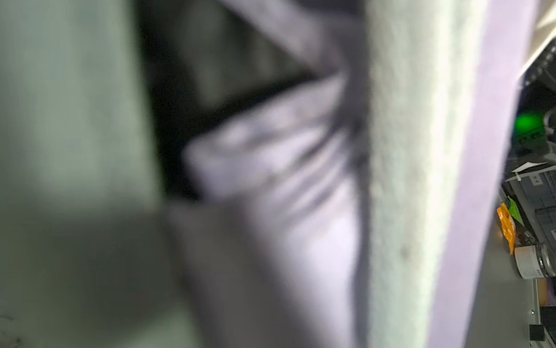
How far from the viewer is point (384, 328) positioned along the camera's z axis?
61mm

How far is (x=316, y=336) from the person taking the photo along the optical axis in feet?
0.219

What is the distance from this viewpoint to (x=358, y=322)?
63 mm

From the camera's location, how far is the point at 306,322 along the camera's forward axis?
68mm

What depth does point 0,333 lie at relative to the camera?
163 mm
